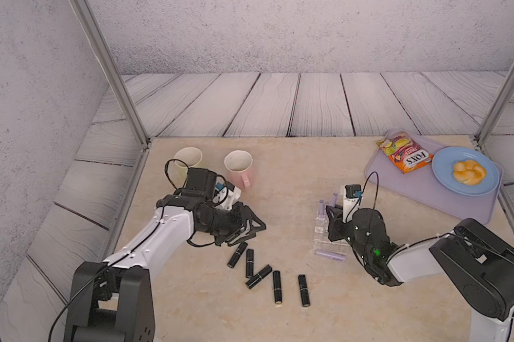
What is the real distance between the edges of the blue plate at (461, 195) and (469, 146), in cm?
19.7
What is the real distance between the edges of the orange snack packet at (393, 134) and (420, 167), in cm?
14.1
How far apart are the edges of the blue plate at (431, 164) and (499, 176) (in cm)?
20.3
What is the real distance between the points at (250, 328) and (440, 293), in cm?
47.3
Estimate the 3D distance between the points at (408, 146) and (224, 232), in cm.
67.9
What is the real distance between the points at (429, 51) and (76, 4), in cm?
93.9
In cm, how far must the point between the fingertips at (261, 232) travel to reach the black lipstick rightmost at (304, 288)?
17.8
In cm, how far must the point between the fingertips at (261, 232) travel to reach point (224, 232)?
11.6
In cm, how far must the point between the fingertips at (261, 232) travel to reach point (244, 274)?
13.6
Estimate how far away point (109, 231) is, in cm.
106.0
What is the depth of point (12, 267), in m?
0.692
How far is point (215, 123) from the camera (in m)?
1.231
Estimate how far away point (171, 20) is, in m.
0.954
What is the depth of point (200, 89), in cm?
112.6
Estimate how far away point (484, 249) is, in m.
0.568
